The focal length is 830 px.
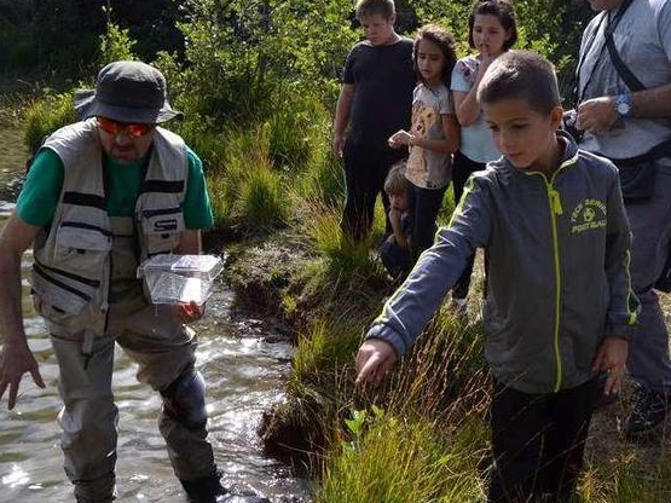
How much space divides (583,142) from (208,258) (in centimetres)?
172

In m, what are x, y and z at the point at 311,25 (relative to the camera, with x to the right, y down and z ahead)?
(-0.28, -2.61, 9.66)

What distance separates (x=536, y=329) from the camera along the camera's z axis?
99.8 inches

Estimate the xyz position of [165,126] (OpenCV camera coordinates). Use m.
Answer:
(-1.92, -1.42, 9.56)

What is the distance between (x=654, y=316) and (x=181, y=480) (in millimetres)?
2318

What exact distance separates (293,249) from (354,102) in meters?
1.41

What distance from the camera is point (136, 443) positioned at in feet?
15.0

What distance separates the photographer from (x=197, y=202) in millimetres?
3492

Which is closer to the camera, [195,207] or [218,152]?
[195,207]

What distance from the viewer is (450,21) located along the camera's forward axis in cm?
888

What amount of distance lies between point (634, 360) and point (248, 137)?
224 inches

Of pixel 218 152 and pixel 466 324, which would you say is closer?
pixel 466 324

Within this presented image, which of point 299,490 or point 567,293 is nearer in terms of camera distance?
point 567,293

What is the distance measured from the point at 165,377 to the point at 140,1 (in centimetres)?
1788

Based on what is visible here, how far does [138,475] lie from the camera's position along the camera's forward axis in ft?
14.0

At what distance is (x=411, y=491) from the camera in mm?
2936

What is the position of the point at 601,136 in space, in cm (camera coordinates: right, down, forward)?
(116, -50, 357)

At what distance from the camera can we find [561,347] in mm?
2544

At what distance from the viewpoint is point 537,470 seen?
2.77m

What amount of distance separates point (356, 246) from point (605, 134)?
253 centimetres

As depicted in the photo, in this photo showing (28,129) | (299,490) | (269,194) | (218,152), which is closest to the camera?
(299,490)

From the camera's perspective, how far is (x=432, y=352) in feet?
13.0

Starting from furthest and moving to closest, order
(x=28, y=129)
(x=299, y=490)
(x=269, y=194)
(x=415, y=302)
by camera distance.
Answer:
1. (x=28, y=129)
2. (x=269, y=194)
3. (x=299, y=490)
4. (x=415, y=302)
